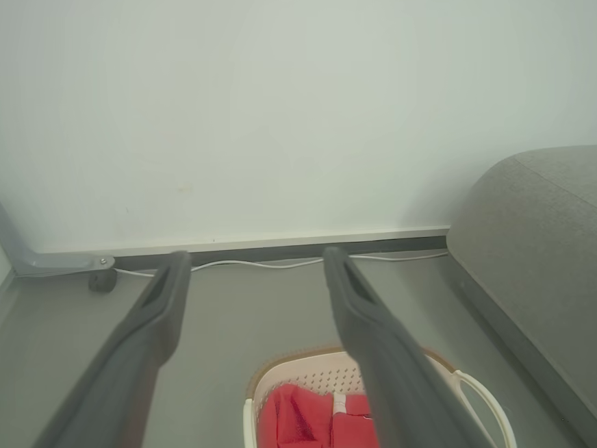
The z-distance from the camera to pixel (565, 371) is 510 mm.
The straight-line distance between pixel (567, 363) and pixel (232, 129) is 663 mm.
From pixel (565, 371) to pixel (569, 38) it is 615 mm.
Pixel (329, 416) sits 479 mm from the camera.
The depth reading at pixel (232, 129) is 645 mm.
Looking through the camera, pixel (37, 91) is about 523 mm away.
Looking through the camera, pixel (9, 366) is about 550 mm away.
